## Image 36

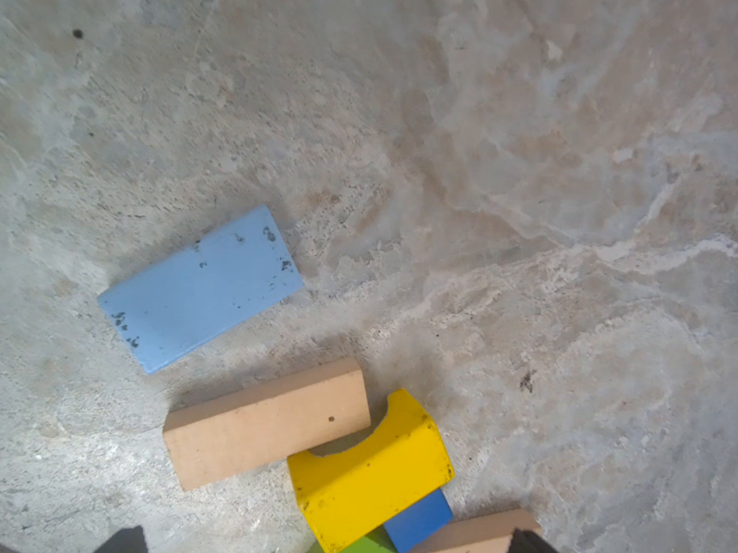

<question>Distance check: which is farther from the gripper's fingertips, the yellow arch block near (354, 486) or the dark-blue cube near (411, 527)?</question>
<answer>The dark-blue cube</answer>
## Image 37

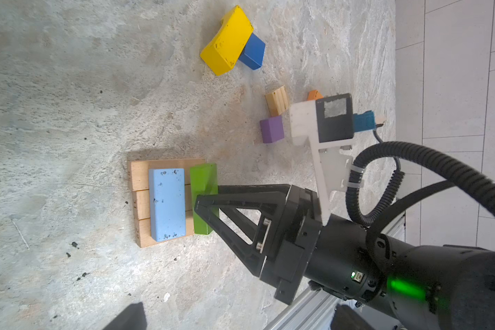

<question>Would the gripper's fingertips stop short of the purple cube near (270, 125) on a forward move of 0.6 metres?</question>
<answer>No</answer>
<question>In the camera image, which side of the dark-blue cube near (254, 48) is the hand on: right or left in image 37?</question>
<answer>Left</answer>
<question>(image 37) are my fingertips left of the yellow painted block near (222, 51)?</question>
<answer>No</answer>
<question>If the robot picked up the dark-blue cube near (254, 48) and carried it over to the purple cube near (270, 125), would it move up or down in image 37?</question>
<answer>Down</answer>
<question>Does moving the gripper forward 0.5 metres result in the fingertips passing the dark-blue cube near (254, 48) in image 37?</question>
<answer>Yes</answer>
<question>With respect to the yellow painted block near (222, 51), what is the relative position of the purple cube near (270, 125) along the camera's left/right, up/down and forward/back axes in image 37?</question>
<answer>Right: 0.059 metres; down: 0.054 metres; forward: 0.071 metres</answer>
